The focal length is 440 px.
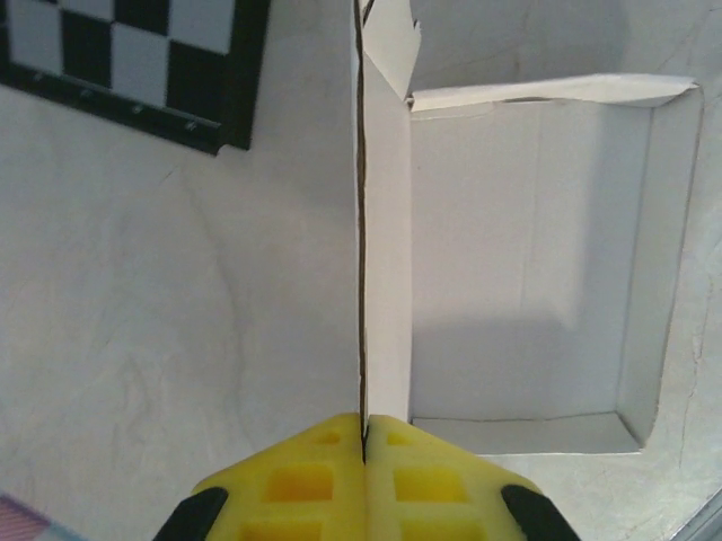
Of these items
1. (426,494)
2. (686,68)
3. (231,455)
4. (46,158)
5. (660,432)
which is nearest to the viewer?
(426,494)

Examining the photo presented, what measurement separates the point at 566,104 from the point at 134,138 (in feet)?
0.982

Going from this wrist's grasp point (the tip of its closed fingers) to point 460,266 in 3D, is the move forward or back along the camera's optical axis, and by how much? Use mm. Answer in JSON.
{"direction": "forward", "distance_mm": 176}

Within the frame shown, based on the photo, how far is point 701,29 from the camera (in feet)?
0.719

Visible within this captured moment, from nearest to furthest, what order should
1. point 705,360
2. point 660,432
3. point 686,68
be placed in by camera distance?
point 686,68
point 705,360
point 660,432

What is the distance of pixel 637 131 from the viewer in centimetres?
23.9

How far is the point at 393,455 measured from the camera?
0.073 meters

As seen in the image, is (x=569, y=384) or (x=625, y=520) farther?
(x=625, y=520)

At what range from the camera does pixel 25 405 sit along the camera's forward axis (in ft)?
1.640

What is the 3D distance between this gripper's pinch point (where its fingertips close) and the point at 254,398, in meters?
0.323

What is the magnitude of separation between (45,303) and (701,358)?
21.37 inches

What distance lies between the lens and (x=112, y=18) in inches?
10.40

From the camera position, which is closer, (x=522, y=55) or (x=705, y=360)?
(x=522, y=55)

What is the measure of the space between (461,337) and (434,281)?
0.134 feet

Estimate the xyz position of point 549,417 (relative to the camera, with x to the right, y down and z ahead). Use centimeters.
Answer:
(12.7, 9.5, 28.8)

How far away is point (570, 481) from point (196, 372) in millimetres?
320

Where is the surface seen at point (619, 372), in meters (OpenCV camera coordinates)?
(0.167, 0.063, 0.277)

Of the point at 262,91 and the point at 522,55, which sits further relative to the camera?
the point at 262,91

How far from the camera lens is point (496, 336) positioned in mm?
277

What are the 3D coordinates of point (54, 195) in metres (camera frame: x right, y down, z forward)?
(-0.260, -0.066, 0.379)

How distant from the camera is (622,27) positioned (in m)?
0.228

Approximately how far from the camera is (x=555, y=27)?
23.6 cm

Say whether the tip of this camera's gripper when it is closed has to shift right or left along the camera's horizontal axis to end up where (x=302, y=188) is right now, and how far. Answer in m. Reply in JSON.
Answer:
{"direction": "left", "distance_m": 0.038}

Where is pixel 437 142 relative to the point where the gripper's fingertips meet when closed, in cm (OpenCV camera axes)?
(4.5, -10.9, 16.0)

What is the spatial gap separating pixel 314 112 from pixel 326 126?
1.2 centimetres

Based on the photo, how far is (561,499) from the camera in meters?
0.336

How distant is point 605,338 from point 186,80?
0.299m
